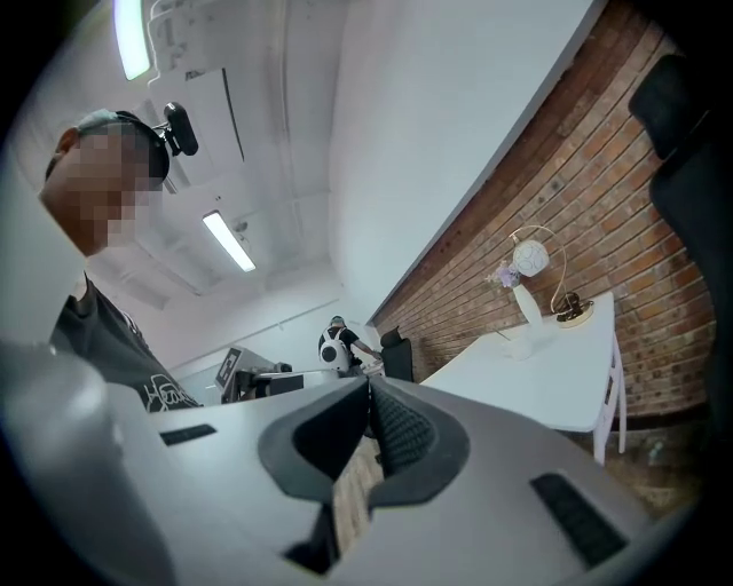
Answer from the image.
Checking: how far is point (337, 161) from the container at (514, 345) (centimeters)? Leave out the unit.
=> 220.7
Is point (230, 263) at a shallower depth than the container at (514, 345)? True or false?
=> false
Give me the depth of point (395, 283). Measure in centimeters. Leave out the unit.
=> 156.7
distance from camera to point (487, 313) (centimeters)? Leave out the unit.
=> 93.8
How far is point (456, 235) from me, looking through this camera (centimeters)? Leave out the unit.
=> 95.3
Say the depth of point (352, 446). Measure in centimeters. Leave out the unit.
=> 8.4
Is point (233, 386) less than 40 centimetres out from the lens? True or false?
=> true
